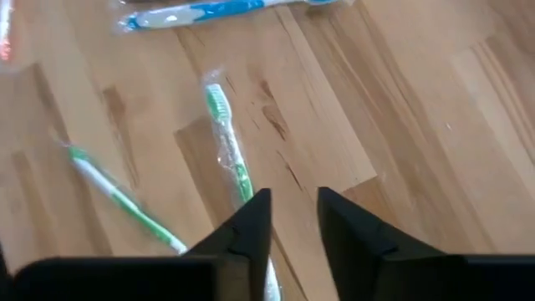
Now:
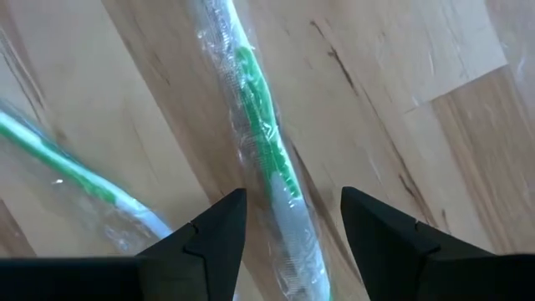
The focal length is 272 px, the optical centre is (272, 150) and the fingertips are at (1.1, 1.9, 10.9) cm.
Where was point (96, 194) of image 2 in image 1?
[161, 238]
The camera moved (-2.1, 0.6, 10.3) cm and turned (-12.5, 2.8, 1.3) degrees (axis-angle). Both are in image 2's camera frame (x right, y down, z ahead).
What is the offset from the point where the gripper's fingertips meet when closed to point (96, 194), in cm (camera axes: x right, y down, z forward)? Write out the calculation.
Same point in image 1: (161, 238)
Lens distortion: small
With the camera's turn undone = (161, 238) rotated by (12.5, -2.8, -1.3) degrees = (152, 180)
Shift in x = 152 - 96 = 56 px
Pixels from centre = 152 - 272 = -120 px
Depth = (focal length * move right - pixels from centre * move ahead) / shift = (272 * (-2.1) - (-120) * 10.3) / 56 = (-571.2 - (-1236)) / 56 = 664.8 / 56 = 11.9 cm
Right of the camera = (x - centre x) * depth / focal length = (96 - 272) * 11.9 / 272 = -7.7 cm
Down from the camera = (y - centre y) * depth / focal length = (194 - 150) * 11.9 / 272 = 1.9 cm
Offset = (right, down, depth) - fingertips = (-7.7, 1.9, 11.9) - (1.1, 1.9, 10.9) = (-8.8, 0.0, 1.0) cm
Between the fingers? no
